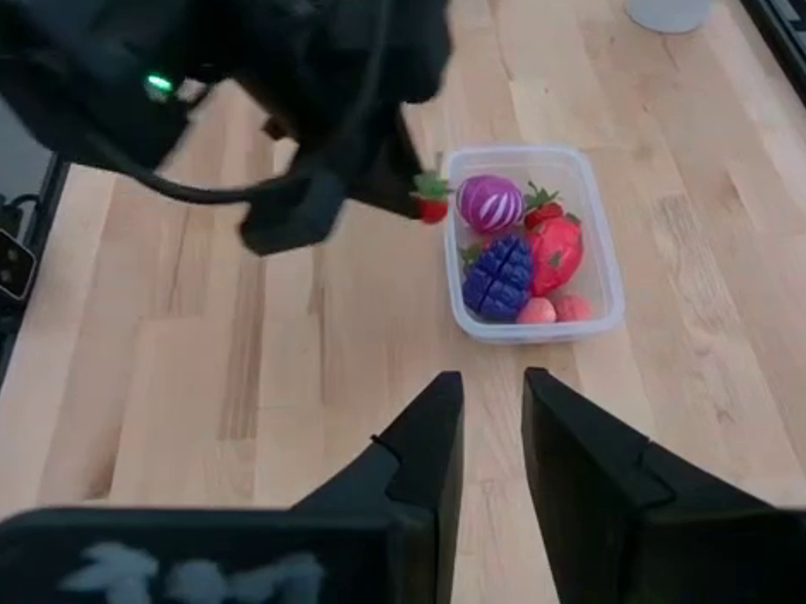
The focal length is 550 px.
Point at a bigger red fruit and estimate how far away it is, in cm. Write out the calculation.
Position in the image: (554, 241)
Opposite edges: (552, 219), (559, 285)
Apparent size = √((559 - 552)² + (285 - 219)²) = 66 px
Real size ≈ 5.1 cm
Distance = focal length · real size / apparent size = 550 · 5.1 / 66 = 42.5 cm
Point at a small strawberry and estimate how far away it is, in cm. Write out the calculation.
Position in the image: (431, 186)
Opposite edges: (424, 172), (441, 220)
Apparent size = √((441 - 424)² + (220 - 172)²) = 51 px
Real size ≈ 3.3 cm
Distance = focal length · real size / apparent size = 550 · 3.3 / 51 = 35.6 cm
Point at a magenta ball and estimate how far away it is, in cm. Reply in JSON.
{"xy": [489, 194], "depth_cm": 43.2}
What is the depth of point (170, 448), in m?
0.376
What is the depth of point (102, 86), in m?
0.187
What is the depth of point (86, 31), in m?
0.180
